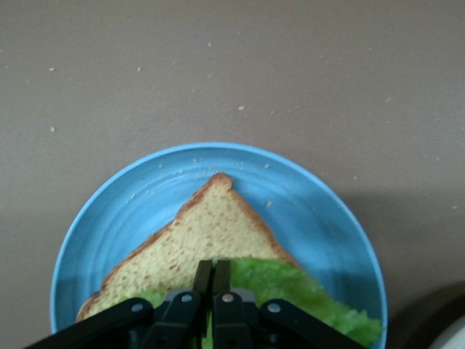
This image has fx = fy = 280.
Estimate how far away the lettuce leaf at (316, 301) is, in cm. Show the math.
Actual size ≈ 8.6 cm
Opposite edges: (231, 269), (381, 326)
Size in pixels = sqrt((381 - 231)^2 + (326 - 269)^2) = 160 px
Distance = focal length * actual size / size in pixels = 280 * 8.6 / 160 = 15.1 cm
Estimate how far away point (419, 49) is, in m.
0.181
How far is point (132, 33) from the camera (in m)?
0.198
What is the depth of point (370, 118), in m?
0.184
